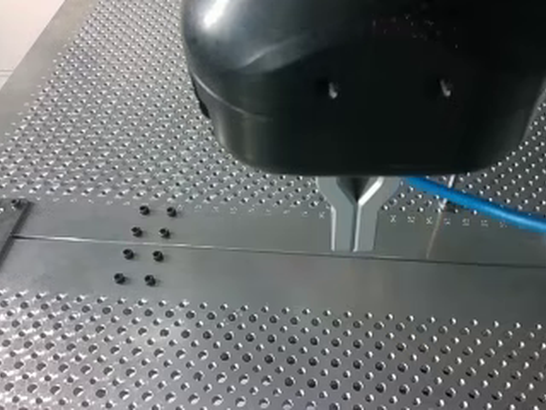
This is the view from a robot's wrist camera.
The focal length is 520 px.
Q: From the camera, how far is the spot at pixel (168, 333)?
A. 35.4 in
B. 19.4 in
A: B
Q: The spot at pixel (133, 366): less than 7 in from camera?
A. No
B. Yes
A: A
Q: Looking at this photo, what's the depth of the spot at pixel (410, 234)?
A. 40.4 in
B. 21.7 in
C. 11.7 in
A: B
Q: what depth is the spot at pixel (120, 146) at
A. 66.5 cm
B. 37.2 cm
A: A
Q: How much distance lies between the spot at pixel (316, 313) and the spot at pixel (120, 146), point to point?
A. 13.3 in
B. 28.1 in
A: A
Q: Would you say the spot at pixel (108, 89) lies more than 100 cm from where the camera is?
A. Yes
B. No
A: B
